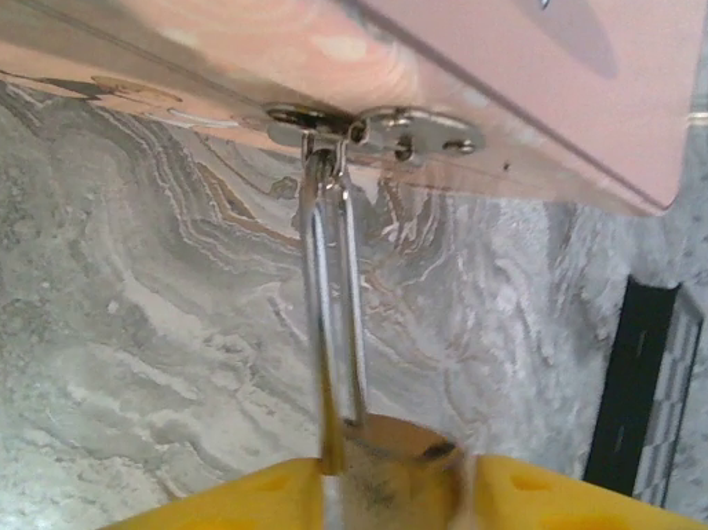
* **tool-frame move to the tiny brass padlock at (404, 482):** 1 mm right, 4 mm up, 3 mm back
